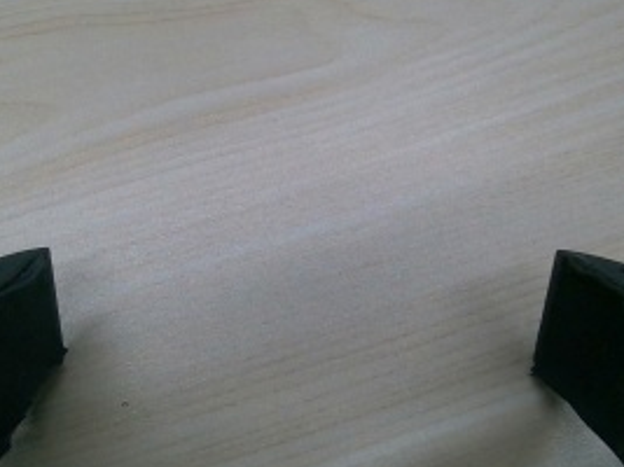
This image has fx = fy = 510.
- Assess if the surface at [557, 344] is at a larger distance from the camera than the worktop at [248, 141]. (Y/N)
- N.
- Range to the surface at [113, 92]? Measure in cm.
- The depth is 12.3 centimetres.
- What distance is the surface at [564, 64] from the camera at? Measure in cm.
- 14.0 centimetres from the camera.
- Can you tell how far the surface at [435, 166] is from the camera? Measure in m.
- Close to 0.121 metres.
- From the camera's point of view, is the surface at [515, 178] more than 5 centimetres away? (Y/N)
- Y.
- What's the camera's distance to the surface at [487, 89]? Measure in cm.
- About 13.4 centimetres.
